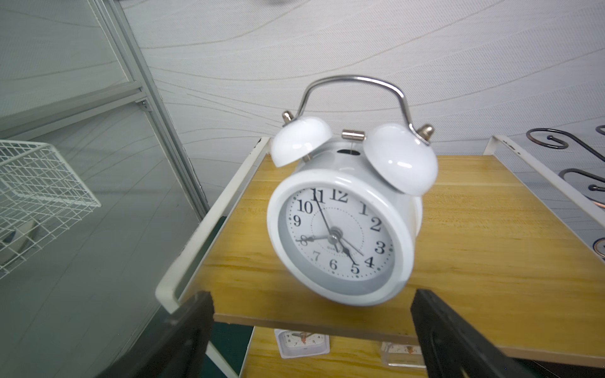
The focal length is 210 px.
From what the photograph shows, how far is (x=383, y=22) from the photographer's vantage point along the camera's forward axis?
0.34m

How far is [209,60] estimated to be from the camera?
41.4 cm

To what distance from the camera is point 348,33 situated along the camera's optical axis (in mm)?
352

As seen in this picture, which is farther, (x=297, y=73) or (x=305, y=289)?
(x=297, y=73)

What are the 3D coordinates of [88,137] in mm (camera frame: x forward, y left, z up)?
(378, 397, 77)

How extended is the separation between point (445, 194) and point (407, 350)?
0.18 m

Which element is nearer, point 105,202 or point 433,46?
point 433,46

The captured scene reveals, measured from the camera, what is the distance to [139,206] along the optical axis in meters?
0.47

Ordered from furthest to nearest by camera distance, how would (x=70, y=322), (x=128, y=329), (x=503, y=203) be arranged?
(x=128, y=329) → (x=70, y=322) → (x=503, y=203)

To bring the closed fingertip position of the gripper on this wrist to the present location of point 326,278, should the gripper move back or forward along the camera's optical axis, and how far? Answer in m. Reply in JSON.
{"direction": "forward", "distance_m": 0.027}

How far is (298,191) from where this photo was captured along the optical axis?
103 mm

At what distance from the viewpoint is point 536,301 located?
0.13 m

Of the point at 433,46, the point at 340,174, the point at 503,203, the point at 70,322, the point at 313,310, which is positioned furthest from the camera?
the point at 70,322

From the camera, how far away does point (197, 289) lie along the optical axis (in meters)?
0.15

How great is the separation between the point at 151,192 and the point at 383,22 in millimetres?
581

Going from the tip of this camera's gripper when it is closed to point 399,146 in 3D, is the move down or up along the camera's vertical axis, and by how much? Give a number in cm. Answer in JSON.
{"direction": "up", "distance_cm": 6.5}

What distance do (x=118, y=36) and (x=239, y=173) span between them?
1.390 ft

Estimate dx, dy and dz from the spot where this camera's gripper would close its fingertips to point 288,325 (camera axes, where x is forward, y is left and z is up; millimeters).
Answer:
(35, 14, -30)

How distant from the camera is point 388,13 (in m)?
0.33

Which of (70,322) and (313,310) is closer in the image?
(313,310)

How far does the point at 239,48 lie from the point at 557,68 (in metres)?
0.53

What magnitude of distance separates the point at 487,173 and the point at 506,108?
0.799 feet

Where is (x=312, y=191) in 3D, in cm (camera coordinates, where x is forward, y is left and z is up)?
(10.1, -0.2, -0.3)

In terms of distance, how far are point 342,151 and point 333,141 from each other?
0.037ft

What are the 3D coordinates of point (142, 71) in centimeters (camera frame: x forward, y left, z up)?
(44.0, 34.9, 21.8)

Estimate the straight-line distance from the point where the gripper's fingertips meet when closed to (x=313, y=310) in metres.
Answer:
0.04

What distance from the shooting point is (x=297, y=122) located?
0.349 feet
